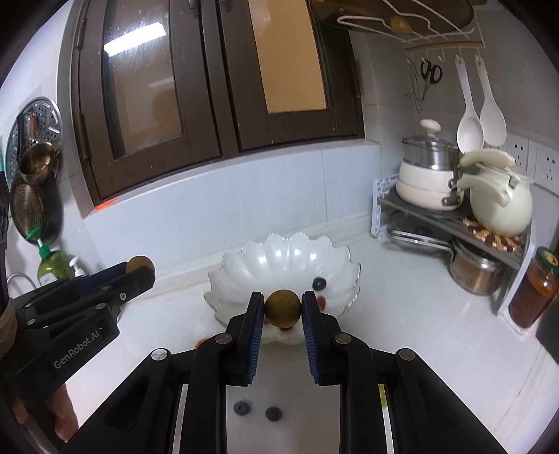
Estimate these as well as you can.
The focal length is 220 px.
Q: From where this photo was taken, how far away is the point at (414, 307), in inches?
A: approx. 13.2 in
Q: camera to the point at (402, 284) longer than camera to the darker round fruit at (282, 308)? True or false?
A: true
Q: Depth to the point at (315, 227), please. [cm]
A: approx. 54.5 cm
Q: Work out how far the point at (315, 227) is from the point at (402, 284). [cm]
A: approx. 25.7 cm
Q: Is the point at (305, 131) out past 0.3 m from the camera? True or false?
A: true
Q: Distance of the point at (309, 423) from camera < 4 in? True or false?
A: false
